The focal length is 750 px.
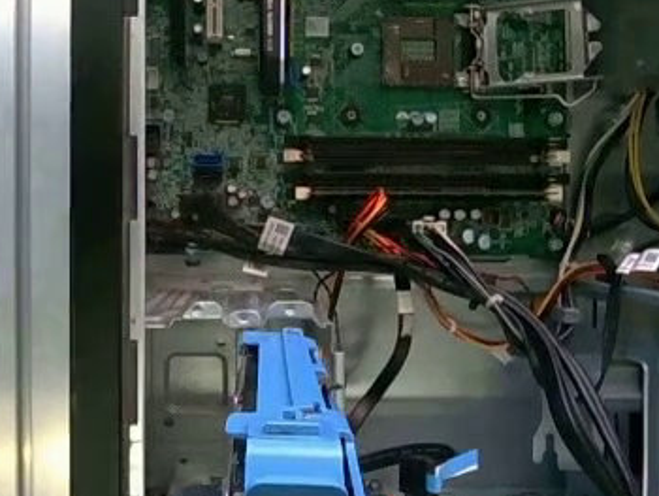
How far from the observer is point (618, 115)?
453mm

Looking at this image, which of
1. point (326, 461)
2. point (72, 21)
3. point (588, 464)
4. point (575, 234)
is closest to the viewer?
point (326, 461)

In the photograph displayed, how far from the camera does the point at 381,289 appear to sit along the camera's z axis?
17.91 inches

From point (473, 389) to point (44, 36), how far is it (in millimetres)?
333

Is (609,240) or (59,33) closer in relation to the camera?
(59,33)

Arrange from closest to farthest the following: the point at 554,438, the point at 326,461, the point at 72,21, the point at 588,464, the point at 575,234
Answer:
the point at 326,461 < the point at 72,21 < the point at 588,464 < the point at 554,438 < the point at 575,234

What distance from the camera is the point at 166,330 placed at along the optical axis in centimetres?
43.9

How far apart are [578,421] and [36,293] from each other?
11.78 inches

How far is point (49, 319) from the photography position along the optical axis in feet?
1.416

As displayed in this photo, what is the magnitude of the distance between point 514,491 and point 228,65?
0.999ft

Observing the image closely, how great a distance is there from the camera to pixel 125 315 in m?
0.272

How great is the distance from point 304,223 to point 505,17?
16.6 cm

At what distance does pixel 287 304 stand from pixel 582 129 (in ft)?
0.817

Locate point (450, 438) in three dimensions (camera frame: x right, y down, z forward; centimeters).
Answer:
(7.1, 11.4, 46.5)

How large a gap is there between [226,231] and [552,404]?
17.1 cm

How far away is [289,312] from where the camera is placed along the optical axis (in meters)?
0.296

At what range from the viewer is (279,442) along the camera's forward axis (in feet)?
0.446

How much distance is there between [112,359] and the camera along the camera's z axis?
0.881 feet

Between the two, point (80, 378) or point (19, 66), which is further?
point (19, 66)

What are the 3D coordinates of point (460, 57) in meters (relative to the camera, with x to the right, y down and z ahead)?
(0.074, -0.110, 0.438)

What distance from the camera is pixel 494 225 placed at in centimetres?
44.2

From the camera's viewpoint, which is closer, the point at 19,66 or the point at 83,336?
the point at 83,336

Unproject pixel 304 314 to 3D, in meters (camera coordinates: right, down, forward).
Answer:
(-0.011, 0.025, 0.294)
